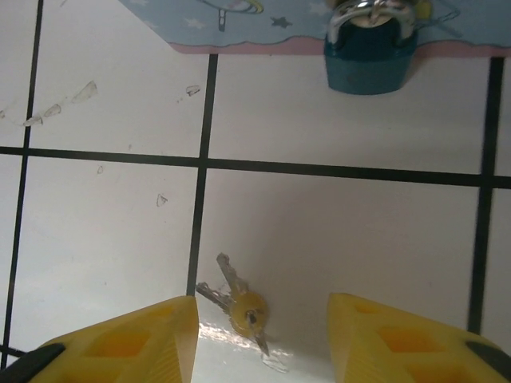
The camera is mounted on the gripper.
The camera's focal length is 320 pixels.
After applying np.flipud to the image, which would appear lower, the key at (239, 302) or the padlock at (369, 61)?
Answer: the padlock
If the gripper were directly over the padlock at (369, 61) but should be over the key at (239, 302), which way should it shift to correct the error, left or right?
Answer: left
Looking from the bottom of the picture upward, is the padlock at (369, 61) seen later than the key at (239, 302)?
Answer: yes
To tow the padlock at (369, 61) closer to the centre of the photo, which side of it should the rope be tied to, right or left?
Answer: left
